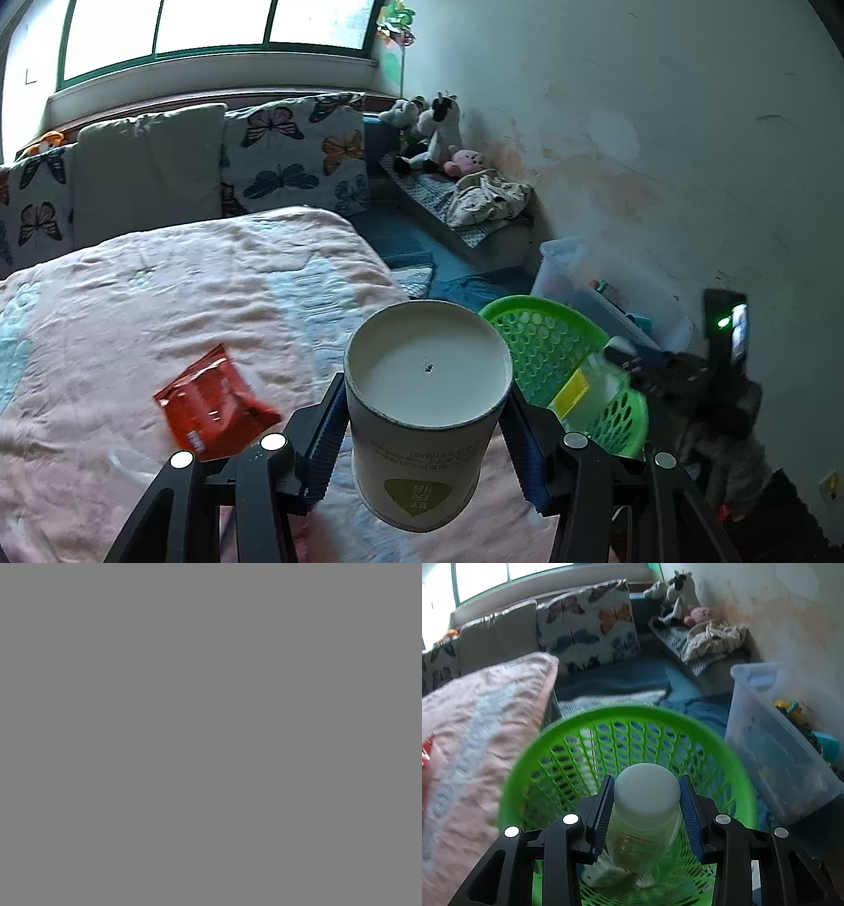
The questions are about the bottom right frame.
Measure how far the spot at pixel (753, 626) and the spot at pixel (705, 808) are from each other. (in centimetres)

90.3 cm

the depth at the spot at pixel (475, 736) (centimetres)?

26.3 cm

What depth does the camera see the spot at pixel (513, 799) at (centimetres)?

18.2 cm

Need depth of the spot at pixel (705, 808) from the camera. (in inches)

3.4 in

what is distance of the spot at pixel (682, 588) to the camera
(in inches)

34.5 in

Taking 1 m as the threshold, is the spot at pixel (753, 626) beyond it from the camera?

no

